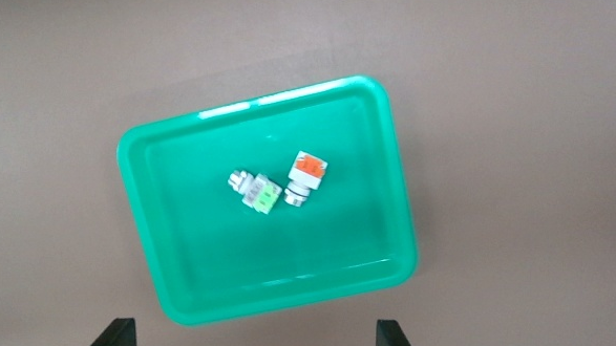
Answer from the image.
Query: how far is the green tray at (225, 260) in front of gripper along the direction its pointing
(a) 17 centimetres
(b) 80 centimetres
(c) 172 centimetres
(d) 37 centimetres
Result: (d)
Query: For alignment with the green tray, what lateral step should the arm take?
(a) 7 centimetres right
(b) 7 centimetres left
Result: (b)
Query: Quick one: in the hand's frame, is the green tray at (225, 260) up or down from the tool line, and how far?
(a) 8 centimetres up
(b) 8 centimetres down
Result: (b)
